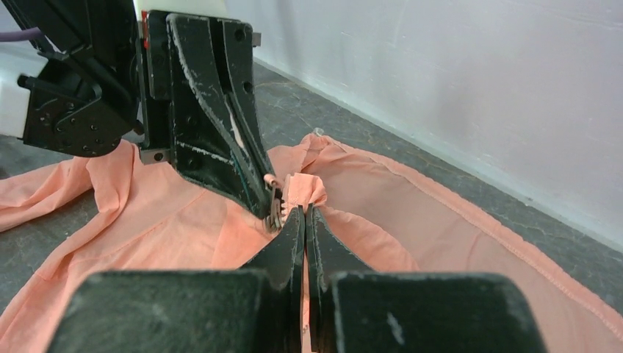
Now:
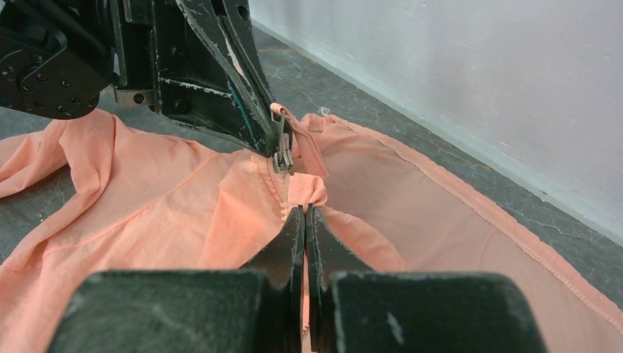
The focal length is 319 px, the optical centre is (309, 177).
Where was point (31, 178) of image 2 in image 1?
[60, 200]
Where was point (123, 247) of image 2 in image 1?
[139, 258]
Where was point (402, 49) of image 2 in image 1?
[389, 76]
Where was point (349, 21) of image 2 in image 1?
[341, 55]
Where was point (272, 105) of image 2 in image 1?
moved
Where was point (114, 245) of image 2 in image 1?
[131, 256]
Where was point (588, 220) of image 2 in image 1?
[571, 222]
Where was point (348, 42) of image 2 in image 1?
[342, 73]
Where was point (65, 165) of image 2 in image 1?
[90, 188]
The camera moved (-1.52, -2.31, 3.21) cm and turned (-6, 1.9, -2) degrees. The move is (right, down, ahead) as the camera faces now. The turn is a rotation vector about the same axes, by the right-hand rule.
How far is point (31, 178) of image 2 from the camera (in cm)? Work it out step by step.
Match in image 1: (60, 200)
Lens distortion: small
With the camera's turn undone = (60, 200) rotated by (6, -1.9, 2) degrees = (43, 158)
Disparity in y = 158 - 178 = -20 px
Pixels from centre = 158 - 177 = -19 px
Depth = (focal length × move down - pixels from centre × move ahead) / disparity = (319 × (-2.31) - (-19) × 3.21) / (-20) = (-736.89 - (-60.99)) / (-20) = -675.9 / (-20) = 33.8 cm
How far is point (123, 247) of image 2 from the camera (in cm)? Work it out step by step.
Match in image 1: (139, 258)
Lens distortion: small
With the camera's turn undone = (139, 258) rotated by (6, -1.9, 2) degrees = (127, 218)
Disparity in y = 218 - 247 = -29 px
Pixels from centre = 218 - 177 = 41 px
Depth = (focal length × move down - pixels from centre × move ahead) / disparity = (319 × (-2.31) - 41 × 3.21) / (-29) = (-736.89 - 131.61) / (-29) = -868.5 / (-29) = 29.9 cm
